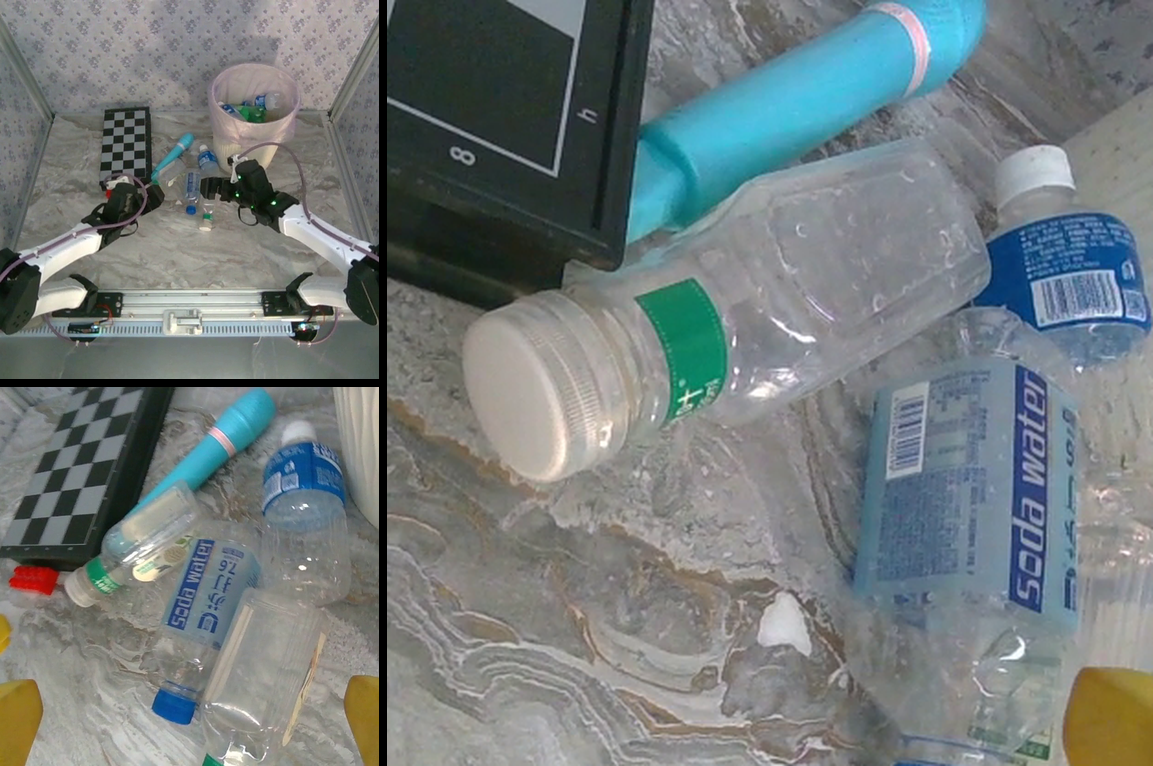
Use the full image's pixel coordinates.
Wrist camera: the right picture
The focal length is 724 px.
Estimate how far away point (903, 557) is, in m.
0.216
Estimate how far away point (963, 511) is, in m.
0.208
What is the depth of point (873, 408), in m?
0.268
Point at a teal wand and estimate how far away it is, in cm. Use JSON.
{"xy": [809, 102], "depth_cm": 23.7}
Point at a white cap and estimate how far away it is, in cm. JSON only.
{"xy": [1036, 173], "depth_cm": 29.8}
